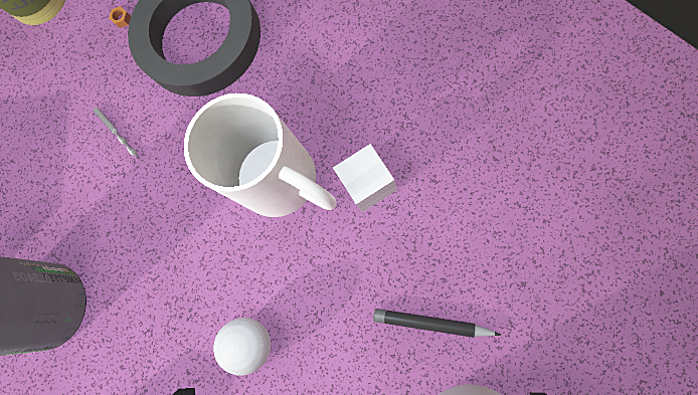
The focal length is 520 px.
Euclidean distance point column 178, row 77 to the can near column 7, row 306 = 21.9 cm
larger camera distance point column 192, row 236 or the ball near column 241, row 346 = point column 192, row 236
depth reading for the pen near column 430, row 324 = 39.5 cm
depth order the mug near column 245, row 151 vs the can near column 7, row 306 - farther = the mug
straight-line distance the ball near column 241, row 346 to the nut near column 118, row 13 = 34.2 cm
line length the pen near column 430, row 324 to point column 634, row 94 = 24.9 cm
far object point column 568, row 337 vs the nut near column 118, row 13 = the nut near column 118, row 13
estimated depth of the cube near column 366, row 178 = 40.2 cm
